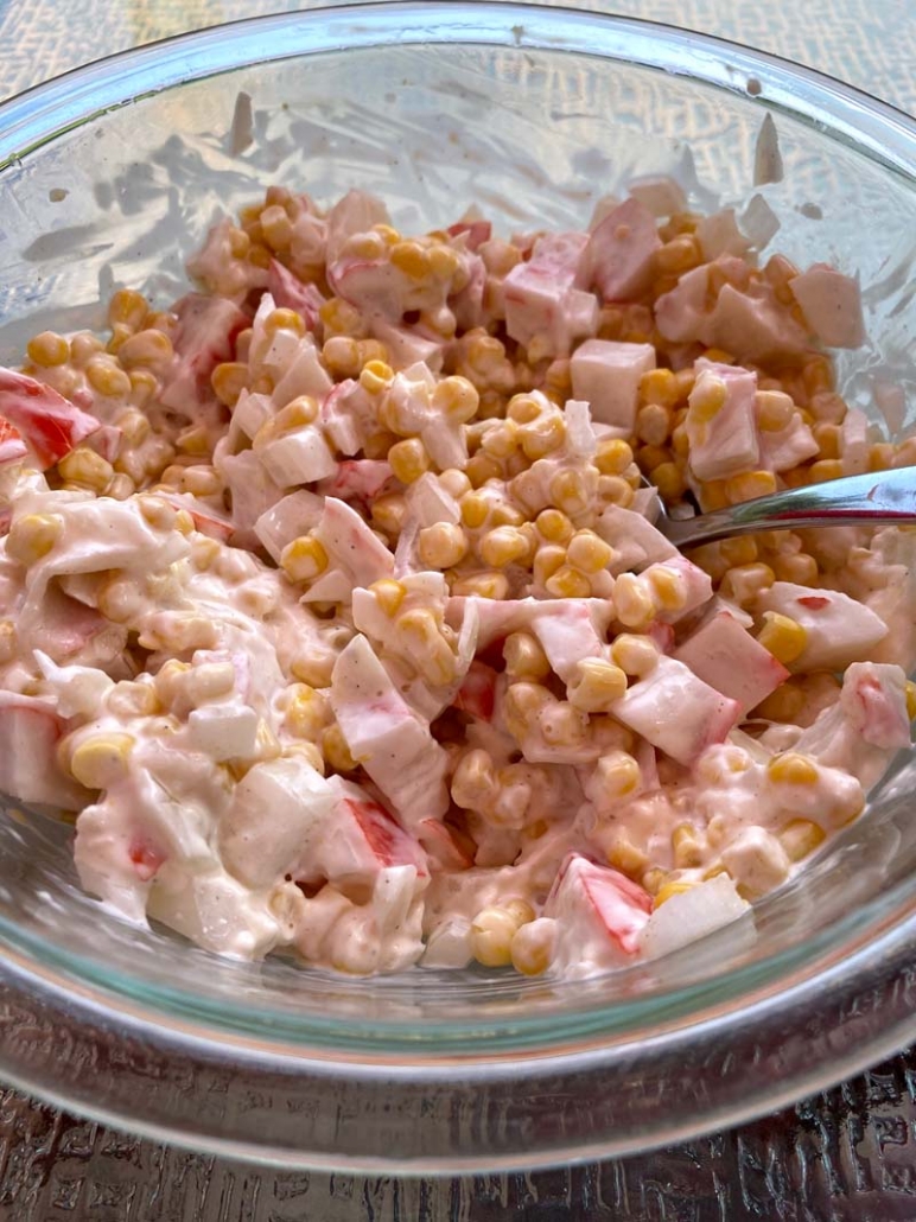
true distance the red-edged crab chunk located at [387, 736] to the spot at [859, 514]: 8.7 centimetres
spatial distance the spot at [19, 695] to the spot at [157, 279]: 11.9 centimetres
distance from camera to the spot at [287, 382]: 34.1 centimetres
